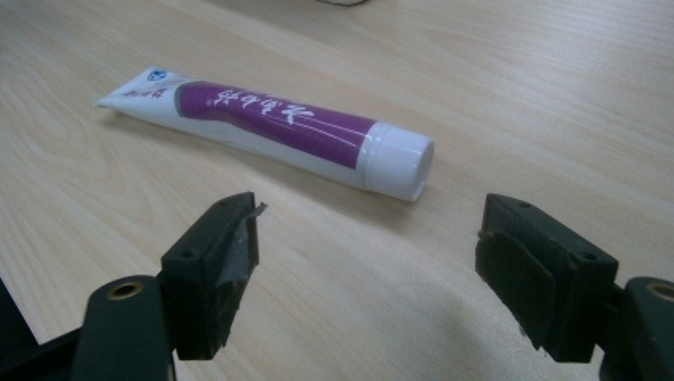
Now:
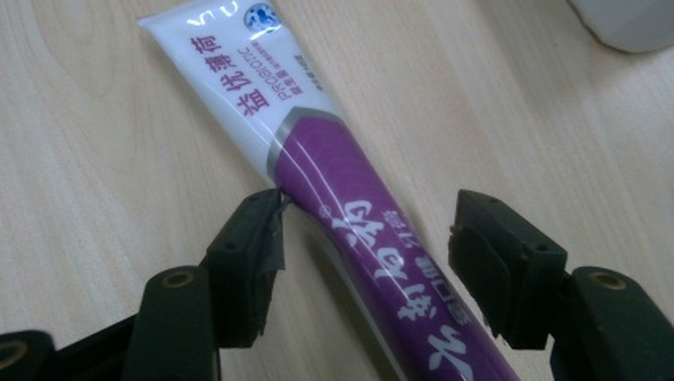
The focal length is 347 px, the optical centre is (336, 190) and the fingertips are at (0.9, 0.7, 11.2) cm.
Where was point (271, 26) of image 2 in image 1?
[162, 74]
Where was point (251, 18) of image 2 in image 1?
[152, 76]
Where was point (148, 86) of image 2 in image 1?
[109, 139]
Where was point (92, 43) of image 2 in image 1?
[71, 137]
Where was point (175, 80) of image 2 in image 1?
[125, 130]
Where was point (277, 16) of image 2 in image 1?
[164, 70]
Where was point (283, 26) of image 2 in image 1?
[168, 72]
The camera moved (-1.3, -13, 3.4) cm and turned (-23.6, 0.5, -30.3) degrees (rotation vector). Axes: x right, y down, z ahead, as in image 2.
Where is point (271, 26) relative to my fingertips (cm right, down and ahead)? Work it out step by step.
Same point in image 1: (162, 74)
Lens distortion: small
With the camera's turn undone = (162, 74) rotated by (23.6, -0.5, 30.3) degrees = (254, -231)
Parallax in y = -231 - 26 = -257 px
Pixels from centre = -231 - 190 = -421 px
Depth = (focal length × move down - pixels from centre × move ahead) / parallax = (347 × (-13) - (-421) × 3.4) / (-257) = (-4511 - (-1431.4)) / (-257) = -3079.6 / (-257) = 12.0 cm
Right of the camera = (x - centre x) × depth / focal length = (271 - 336) × 12.0 / 347 = -2.2 cm
Down from the camera = (y - centre y) × depth / focal length = (26 - 190) × 12.0 / 347 = -5.7 cm
From the fingertips = (right, down, depth) - fingertips = (-2.2, -5.7, 12.0) - (0.9, 0.7, 11.2) = (-3.1, -6.4, 0.8) cm
Would closing now pinch that exact spot? no
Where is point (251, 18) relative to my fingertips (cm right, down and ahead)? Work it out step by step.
Same point in image 1: (152, 76)
Lens distortion: small
With the camera's turn undone = (152, 76) rotated by (23.6, -0.5, 30.3) degrees = (241, -236)
Parallax in y = -236 - 18 = -254 px
Pixels from centre = -236 - 190 = -426 px
Depth = (focal length × move down - pixels from centre × move ahead) / parallax = (347 × (-13) - (-426) × 3.4) / (-254) = (-4511 - (-1448.4)) / (-254) = -3062.6 / (-254) = 12.1 cm
Right of the camera = (x - centre x) × depth / focal length = (251 - 336) × 12.1 / 347 = -3.0 cm
Down from the camera = (y - centre y) × depth / focal length = (18 - 190) × 12.1 / 347 = -6.0 cm
From the fingertips = (right, down, depth) - fingertips = (-3.0, -6.0, 12.1) - (0.9, 0.7, 11.2) = (-3.9, -6.7, 0.9) cm
Would closing now pinch that exact spot? no
